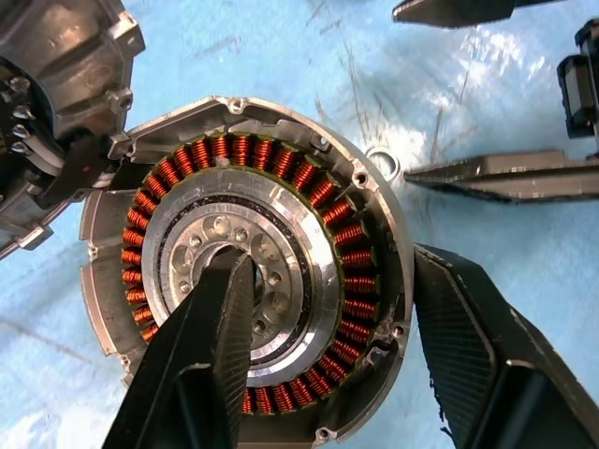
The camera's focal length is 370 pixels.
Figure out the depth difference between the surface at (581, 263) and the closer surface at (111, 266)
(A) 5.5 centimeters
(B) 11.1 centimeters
A
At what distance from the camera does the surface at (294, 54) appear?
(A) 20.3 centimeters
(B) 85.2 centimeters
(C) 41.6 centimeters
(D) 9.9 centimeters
A
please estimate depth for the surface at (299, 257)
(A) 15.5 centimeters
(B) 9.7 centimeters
B
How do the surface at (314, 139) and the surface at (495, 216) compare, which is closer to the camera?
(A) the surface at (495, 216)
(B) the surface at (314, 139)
B
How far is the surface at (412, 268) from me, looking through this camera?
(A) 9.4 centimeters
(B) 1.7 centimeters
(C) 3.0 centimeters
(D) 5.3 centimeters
A
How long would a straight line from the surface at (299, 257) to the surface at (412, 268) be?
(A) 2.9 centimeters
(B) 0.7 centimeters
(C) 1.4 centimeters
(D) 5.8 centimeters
A
